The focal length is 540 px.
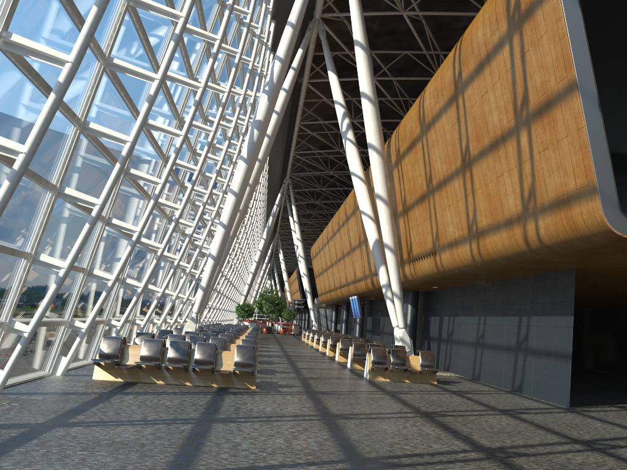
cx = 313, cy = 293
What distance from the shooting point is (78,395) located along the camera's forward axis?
874cm

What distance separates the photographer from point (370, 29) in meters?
28.8

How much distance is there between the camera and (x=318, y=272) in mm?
44745

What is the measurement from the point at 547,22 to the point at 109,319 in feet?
37.5

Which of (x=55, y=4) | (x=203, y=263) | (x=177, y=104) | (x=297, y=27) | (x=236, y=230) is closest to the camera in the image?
(x=55, y=4)

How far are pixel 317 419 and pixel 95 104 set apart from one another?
6.31 meters

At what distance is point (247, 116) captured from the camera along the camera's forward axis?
19.7m

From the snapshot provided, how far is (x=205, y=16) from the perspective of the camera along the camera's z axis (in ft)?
44.4

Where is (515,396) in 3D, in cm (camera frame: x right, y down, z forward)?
(487, 249, 1300)

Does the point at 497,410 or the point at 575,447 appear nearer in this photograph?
the point at 575,447

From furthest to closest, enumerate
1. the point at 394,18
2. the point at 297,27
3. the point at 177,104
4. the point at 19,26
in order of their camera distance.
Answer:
the point at 394,18 > the point at 297,27 > the point at 177,104 > the point at 19,26

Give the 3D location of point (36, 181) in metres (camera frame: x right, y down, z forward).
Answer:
(-3.97, -1.61, 7.74)

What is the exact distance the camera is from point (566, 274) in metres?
12.2

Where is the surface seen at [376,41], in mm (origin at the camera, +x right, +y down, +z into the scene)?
(3502, -14085, 30124)

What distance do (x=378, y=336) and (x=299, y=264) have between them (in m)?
24.4

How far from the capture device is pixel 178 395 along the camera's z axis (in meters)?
9.48

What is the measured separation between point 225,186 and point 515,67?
11.9 m

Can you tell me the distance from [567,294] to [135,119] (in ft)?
33.0

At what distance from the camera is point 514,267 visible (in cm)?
1254

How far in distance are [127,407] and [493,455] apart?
17.0 ft

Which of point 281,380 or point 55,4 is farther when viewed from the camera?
point 281,380

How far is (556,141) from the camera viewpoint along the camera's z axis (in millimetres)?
8862

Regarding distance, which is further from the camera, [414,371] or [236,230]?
[236,230]
